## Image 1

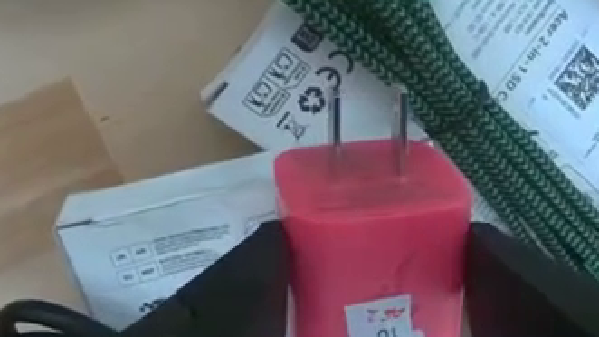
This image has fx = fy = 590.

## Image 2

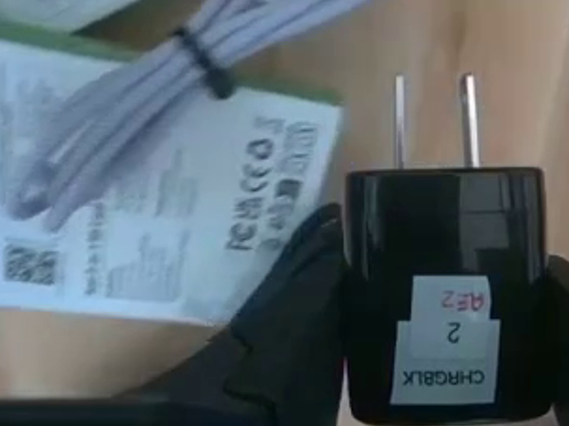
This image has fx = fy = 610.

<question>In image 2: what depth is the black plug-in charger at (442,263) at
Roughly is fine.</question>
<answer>4in</answer>
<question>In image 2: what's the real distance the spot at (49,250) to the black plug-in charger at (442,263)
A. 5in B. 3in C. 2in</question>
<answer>A</answer>
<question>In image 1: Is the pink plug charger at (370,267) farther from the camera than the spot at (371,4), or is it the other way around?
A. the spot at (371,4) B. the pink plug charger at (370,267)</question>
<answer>A</answer>
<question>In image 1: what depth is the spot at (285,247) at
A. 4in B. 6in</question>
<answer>A</answer>
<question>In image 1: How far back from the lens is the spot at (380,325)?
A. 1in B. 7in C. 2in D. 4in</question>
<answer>D</answer>
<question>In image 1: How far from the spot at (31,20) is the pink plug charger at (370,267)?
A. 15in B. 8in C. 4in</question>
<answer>C</answer>
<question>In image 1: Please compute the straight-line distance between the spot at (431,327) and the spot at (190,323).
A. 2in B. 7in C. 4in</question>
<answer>A</answer>
